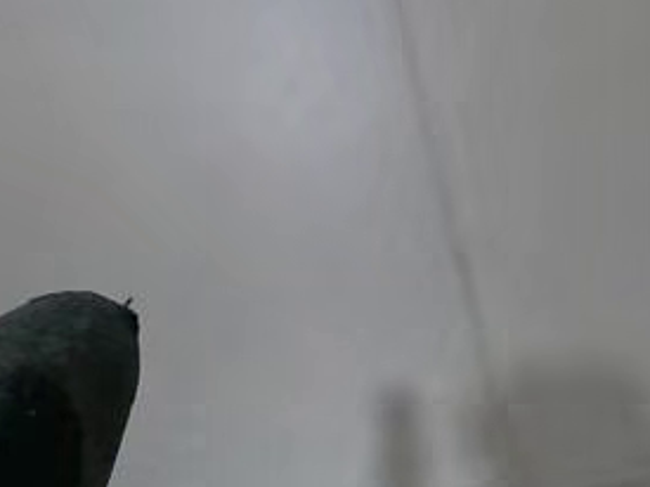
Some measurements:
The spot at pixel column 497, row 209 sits 40.6 cm from the camera.
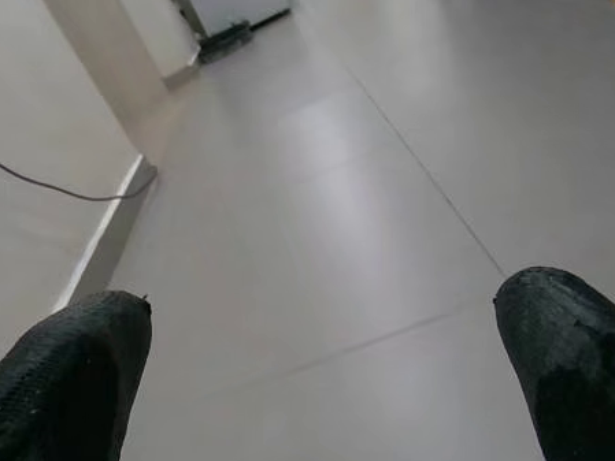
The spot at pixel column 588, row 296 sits 8.4 cm from the camera.
